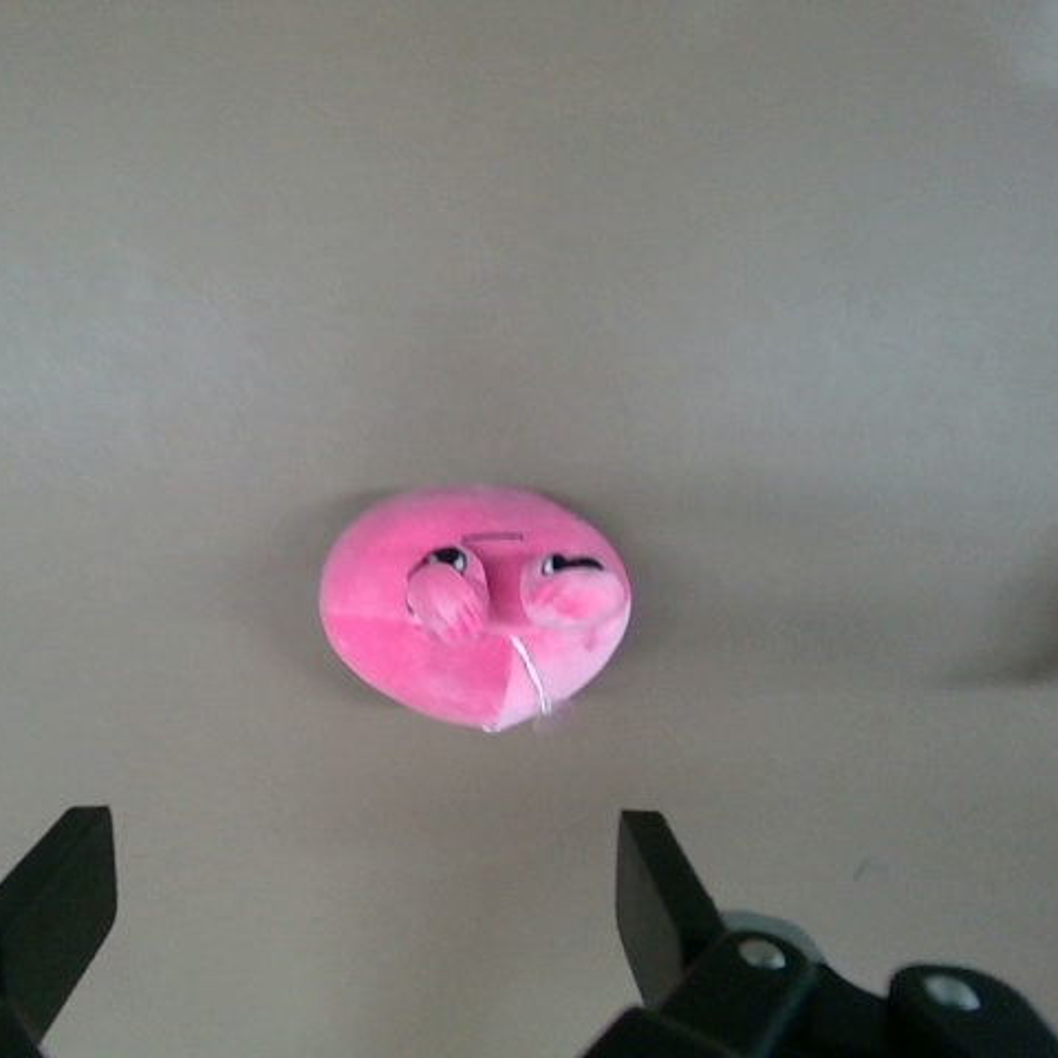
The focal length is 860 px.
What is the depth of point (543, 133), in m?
0.57
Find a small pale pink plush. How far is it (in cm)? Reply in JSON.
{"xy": [472, 600], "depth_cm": 41.9}
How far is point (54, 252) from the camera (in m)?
0.57
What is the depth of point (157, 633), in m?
0.61
